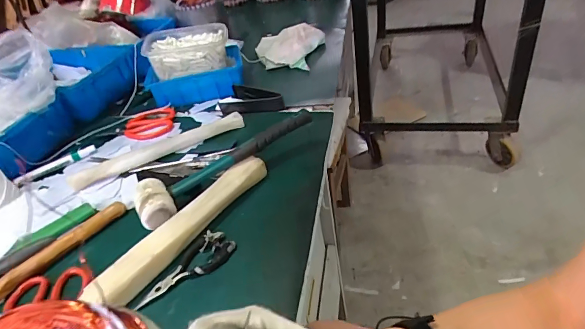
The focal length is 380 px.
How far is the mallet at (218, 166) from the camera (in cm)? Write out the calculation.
Opposite edges: (141, 223), (305, 110)
True size parallel to the image plane ≈ 30.4 cm
Size in the image = √((305 - 141)² + (223 - 110)²) = 199 px
Depth = focal length × true size / size in the image = 380 × 30.4 / 199 = 58.1 cm
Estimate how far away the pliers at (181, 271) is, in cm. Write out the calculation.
Opposite edges: (139, 309), (218, 231)
True size parallel to the image plane ≈ 13.4 cm
Size in the image = √((218 - 139)² + (309 - 231)²) = 111 px
Depth = focal length × true size / size in the image = 380 × 13.4 / 111 = 45.9 cm
